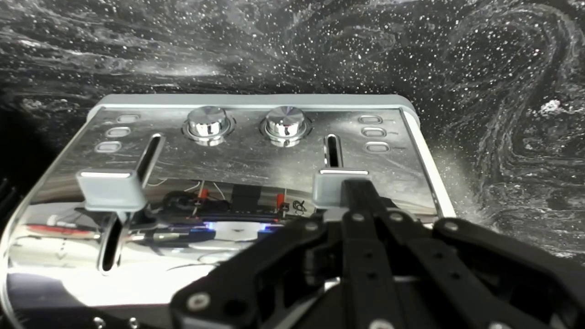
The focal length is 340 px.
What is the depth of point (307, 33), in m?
0.256
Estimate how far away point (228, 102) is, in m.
0.268
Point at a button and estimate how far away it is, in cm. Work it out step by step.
Location: (119, 131)
Edges: (106, 132), (130, 132)
Size in the image = 130 - 106 = 24 px
Actual size ≈ 1.7 cm
Distance from the camera = focal length * actual size / size in the image = 340 * 1.7 / 24 = 24.1 cm
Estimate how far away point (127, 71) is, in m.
0.275
